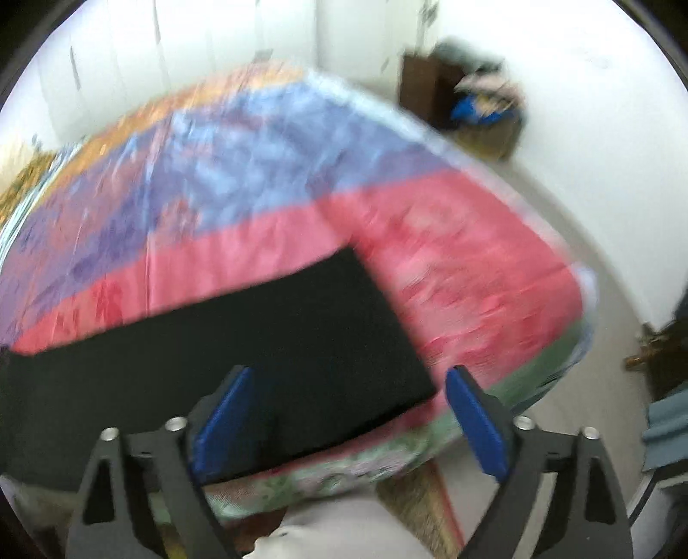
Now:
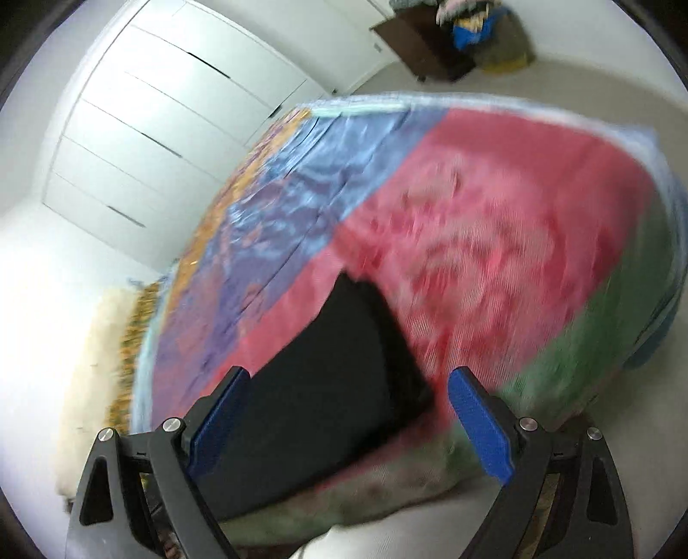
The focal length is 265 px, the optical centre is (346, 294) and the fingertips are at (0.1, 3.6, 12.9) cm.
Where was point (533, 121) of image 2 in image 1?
[528, 222]
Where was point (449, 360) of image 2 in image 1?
[445, 360]
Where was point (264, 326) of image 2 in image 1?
[188, 252]
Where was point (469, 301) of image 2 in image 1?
[466, 322]
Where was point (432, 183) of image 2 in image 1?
[437, 216]
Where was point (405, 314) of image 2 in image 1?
[399, 309]
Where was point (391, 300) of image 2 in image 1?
[387, 292]
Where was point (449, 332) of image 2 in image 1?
[446, 338]
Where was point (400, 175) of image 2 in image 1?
[404, 191]
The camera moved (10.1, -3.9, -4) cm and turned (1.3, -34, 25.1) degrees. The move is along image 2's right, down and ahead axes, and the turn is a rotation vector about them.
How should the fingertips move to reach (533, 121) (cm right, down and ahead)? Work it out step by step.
In image 1: (528, 222)
Lens distortion: large, but it has little effect on this depth
Corrected for the turn = (528, 222) rotated by (-1.3, 34, -25.1) degrees = (845, -38)
Disparity in x = 845 - 533 = 312 px
Pixels from centre = 845 - 346 = 499 px
Depth = (focal length · move right - pixels from centre · move ahead) / disparity = (265 · 10.1 - 499 · (-4)) / 312 = (2676.5 - (-1996)) / 312 = 4672.5 / 312 = 15.0 cm
Right of the camera ≈ 16.4 cm
Down from the camera ≈ -15.2 cm
From the fingertips = (right, down, depth) - fingertips = (16.4, -15.2, 15.0) - (0.1, 3.6, 12.9) = (16.3, -18.8, 2.1) cm
Between the fingers? no
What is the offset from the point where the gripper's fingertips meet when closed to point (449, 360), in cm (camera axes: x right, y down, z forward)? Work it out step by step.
In image 1: (445, 360)
Lens distortion: small
Corrected for the turn = (445, 360) rotated by (-1.3, 34, -25.1) degrees = (756, 281)
Disparity in x = 756 - 449 = 307 px
Pixels from centre = 756 - 346 = 410 px
Depth = (focal length · move right - pixels from centre · move ahead) / disparity = (265 · 10.1 - 410 · (-4)) / 307 = (2676.5 - (-1640)) / 307 = 4316.5 / 307 = 14.1 cm
Right of the camera ≈ 5.9 cm
Down from the camera ≈ 3.8 cm
From the fingertips = (right, down, depth) - fingertips = (5.9, 3.8, 14.1) - (0.1, 3.6, 12.9) = (5.8, 0.2, 1.2) cm
Between the fingers? no
